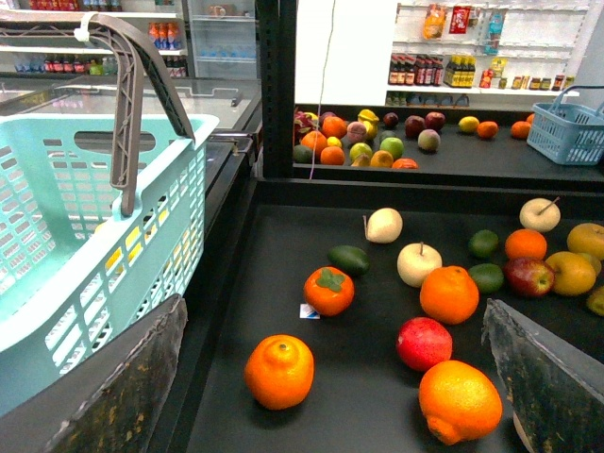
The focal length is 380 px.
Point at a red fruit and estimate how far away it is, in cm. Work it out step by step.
Pixel: (424, 343)
Opposite edges: (398, 355), (447, 330)
Apparent size = sqrt((447 - 398)^2 + (355 - 330)^2) = 55 px
Real size: about 7.9 cm
Depth = focal length * real size / apparent size = 380 * 7.9 / 55 = 54.6 cm
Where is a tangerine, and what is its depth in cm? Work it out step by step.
Pixel: (280, 371)
Opposite edges: (263, 406), (297, 338)
Apparent size = sqrt((297 - 263)^2 + (406 - 338)^2) = 76 px
Real size: about 9.4 cm
Depth = focal length * real size / apparent size = 380 * 9.4 / 76 = 47.0 cm
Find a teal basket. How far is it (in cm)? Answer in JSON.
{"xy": [57, 217], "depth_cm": 51.0}
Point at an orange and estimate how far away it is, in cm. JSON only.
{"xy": [461, 401], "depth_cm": 43.3}
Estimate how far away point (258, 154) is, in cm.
102.8
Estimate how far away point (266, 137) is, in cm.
95.3
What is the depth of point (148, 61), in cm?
26.9
